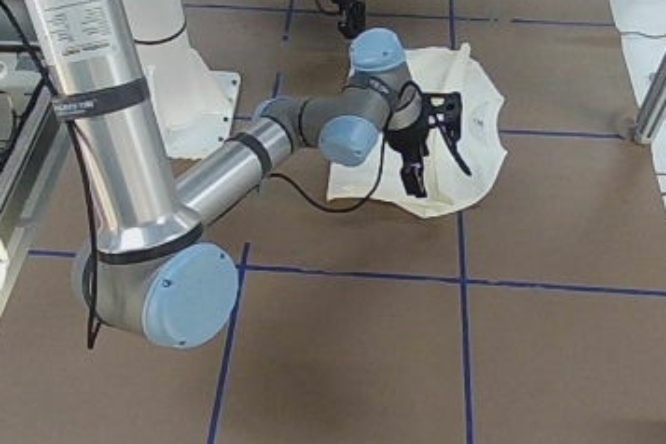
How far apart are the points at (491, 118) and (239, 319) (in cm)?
71.3
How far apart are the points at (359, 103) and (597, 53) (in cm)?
92.9
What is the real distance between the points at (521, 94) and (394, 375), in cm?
76.8
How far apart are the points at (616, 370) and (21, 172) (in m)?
2.02
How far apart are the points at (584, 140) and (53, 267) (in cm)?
109.0
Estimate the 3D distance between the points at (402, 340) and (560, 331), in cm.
27.4
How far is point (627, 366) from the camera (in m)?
1.14
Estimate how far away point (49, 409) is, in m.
1.09
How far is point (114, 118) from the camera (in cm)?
65.6
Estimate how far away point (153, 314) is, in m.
0.71
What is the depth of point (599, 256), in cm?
126.6
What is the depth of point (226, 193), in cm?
94.8
